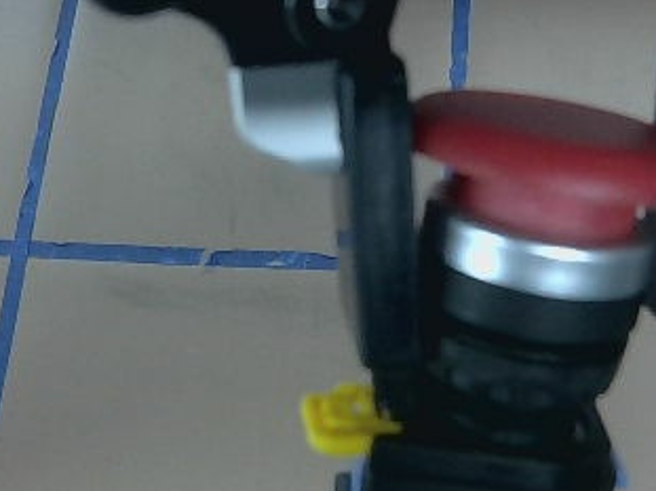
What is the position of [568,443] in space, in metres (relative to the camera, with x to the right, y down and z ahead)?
(0.031, 0.025, 0.124)

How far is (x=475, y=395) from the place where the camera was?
4.77 inches

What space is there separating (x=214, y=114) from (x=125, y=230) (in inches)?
3.25

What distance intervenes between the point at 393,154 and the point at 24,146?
506mm

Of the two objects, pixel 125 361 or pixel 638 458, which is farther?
pixel 125 361

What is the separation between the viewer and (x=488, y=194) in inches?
4.51

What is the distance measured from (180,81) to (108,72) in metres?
0.045

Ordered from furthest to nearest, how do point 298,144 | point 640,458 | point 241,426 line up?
1. point 241,426
2. point 640,458
3. point 298,144

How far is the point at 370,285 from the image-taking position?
116mm

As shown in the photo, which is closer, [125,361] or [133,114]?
[125,361]

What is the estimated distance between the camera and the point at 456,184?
119 millimetres

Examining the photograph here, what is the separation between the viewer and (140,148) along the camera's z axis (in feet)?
1.841

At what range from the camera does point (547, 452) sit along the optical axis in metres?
0.123

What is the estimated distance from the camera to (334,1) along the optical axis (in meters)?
0.103

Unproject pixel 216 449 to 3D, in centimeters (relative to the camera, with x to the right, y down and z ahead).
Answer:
(-5.6, 10.4, 50.3)

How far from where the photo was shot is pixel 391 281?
4.58 inches

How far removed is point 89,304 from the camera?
0.537m

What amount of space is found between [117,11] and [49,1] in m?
0.530

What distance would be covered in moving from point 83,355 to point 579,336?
1.460 feet

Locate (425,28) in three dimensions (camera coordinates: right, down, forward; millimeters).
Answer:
(56, -125, 556)

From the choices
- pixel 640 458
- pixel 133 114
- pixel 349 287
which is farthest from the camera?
pixel 133 114

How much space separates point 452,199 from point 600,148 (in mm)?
19

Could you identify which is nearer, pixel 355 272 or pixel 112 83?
pixel 355 272
